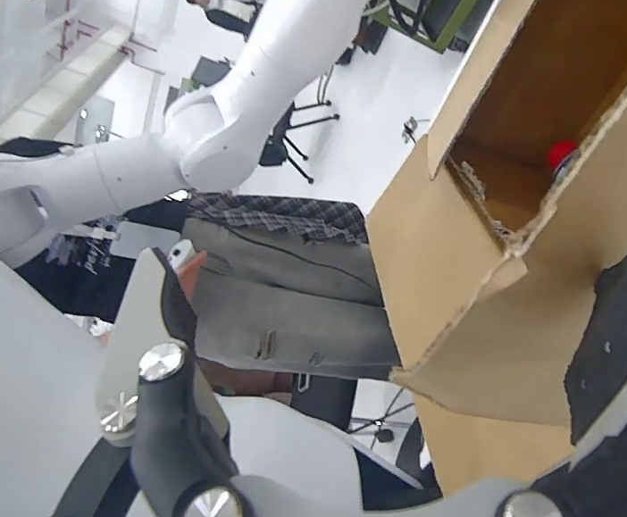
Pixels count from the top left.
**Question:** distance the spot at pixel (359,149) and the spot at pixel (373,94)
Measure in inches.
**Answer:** 15.2 inches

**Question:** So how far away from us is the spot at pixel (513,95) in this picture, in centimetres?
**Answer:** 35.1 centimetres

